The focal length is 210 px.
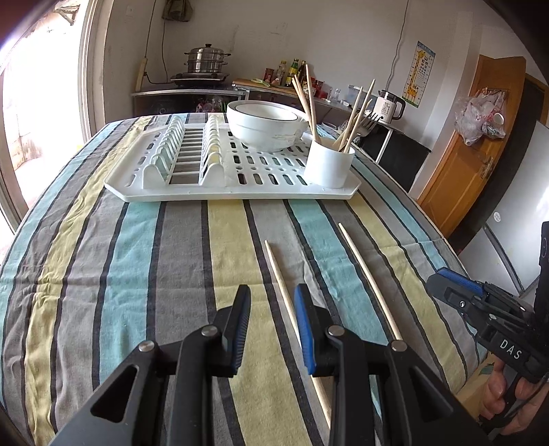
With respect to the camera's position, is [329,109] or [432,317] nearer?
[432,317]

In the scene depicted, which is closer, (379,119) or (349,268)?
(349,268)

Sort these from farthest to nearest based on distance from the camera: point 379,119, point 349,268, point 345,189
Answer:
point 379,119
point 345,189
point 349,268

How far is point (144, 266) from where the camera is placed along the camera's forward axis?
16.6cm

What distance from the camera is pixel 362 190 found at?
0.355m

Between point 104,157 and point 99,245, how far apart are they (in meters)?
0.236

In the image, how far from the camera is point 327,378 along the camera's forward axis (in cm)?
13.0

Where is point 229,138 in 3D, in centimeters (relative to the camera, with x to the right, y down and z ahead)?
(-8.5, -19.5, 38.5)

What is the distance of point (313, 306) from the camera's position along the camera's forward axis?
0.097 metres

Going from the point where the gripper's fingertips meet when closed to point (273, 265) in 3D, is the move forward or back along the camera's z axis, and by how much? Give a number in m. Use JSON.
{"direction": "forward", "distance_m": 0.067}

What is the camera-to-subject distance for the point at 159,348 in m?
0.066

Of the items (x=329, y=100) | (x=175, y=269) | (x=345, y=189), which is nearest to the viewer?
(x=175, y=269)

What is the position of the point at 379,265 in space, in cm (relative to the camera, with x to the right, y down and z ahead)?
(13.0, 3.5, 22.8)

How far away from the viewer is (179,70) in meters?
1.135

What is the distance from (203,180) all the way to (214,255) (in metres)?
0.105

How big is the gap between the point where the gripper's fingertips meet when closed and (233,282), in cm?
5.8

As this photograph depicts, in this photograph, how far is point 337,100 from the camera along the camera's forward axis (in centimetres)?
130.2

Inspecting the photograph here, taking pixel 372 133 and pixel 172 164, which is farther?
pixel 372 133

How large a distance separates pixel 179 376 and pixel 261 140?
342 mm

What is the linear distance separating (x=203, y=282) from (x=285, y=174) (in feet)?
0.697

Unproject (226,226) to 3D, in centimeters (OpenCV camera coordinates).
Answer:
(-4.8, -1.0, 22.2)

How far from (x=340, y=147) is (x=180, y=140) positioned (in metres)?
0.289

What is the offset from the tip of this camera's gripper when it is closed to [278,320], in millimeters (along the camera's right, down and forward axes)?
(6, 33, 30)

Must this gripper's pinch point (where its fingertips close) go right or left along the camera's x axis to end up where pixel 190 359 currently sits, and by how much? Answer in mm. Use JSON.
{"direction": "left", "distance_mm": 28}

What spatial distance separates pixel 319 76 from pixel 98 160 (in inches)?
64.00

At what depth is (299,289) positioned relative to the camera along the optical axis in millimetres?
114

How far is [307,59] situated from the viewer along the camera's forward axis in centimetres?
116.4
